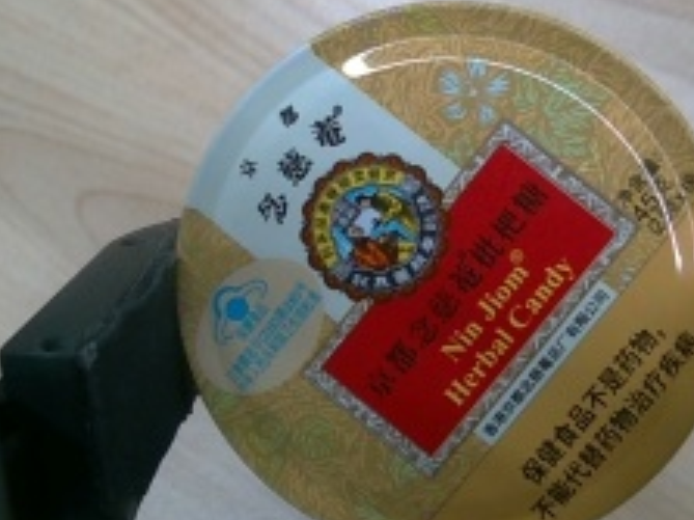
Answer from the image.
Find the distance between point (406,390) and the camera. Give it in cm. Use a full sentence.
Seen from the camera, point (406,390) lies at a depth of 8.1 cm.

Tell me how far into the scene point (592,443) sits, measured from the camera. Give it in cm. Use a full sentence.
Point (592,443) sits 8.0 cm from the camera.

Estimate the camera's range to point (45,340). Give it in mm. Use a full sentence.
The estimated depth of point (45,340) from the camera is 69 mm.

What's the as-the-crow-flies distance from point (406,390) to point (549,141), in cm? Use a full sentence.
Point (406,390) and point (549,141) are 3.3 cm apart.

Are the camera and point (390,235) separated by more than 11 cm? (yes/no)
no

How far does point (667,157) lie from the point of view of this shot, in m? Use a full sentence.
The distance between the lens and point (667,157) is 0.075 m.

